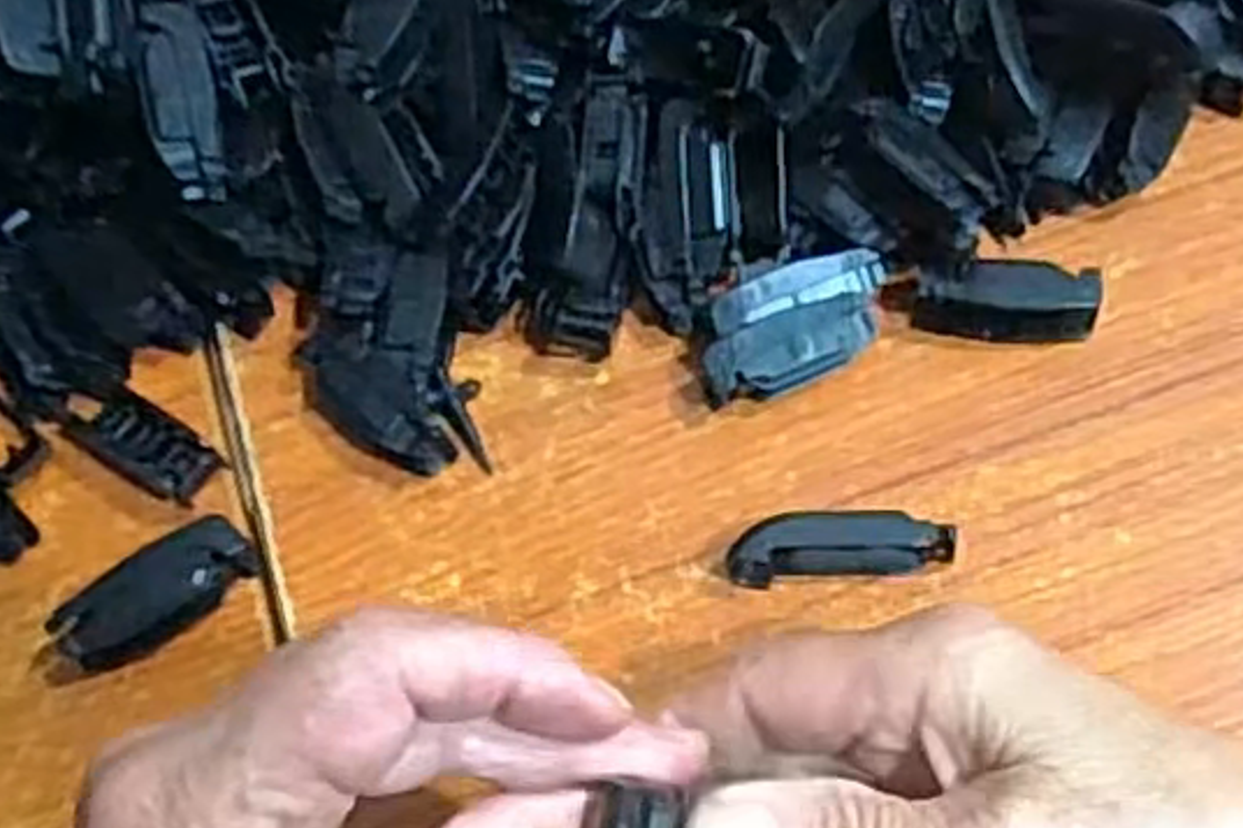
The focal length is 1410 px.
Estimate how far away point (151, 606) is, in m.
0.343
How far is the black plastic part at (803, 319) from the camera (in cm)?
37.6
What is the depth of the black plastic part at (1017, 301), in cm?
38.0
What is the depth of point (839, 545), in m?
0.343
